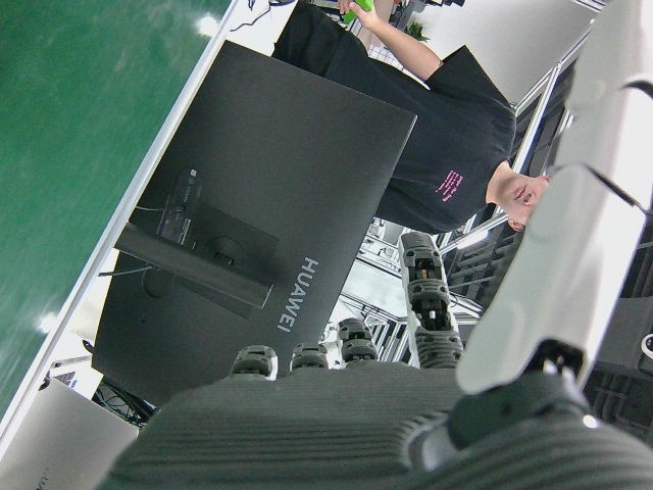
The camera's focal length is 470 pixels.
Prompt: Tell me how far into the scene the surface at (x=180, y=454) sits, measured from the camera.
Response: Roughly 8.0cm

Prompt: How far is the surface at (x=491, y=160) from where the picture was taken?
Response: Roughly 158.3cm

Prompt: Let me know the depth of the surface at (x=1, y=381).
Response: Roughly 21.2cm

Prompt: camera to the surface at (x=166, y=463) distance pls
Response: Roughly 7.9cm

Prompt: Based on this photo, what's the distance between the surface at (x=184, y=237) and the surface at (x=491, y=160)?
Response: Roughly 122.9cm

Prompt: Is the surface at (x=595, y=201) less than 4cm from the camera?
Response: No

